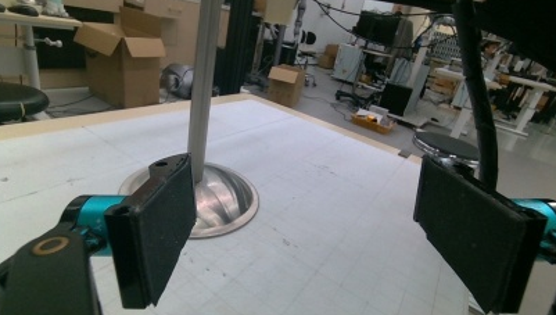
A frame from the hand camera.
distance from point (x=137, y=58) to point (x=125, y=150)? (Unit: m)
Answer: About 1.968 m.
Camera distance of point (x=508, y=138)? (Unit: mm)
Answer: It's about 3805 mm away.
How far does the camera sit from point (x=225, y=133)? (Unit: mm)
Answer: Close to 512 mm.
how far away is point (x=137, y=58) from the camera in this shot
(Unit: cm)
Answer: The camera is 207.3 cm from point (x=137, y=58).
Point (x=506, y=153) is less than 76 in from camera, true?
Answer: No.
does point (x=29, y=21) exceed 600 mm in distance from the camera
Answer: Yes.
